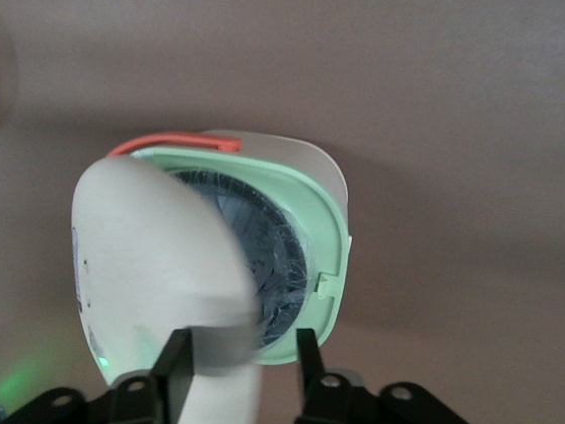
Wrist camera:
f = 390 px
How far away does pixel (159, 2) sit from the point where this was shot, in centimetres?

38.7 cm.

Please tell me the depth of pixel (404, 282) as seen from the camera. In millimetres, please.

433 mm.

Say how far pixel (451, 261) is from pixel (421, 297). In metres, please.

0.053 m.

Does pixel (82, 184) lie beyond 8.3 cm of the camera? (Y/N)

Y.

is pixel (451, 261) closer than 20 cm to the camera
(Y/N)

N.

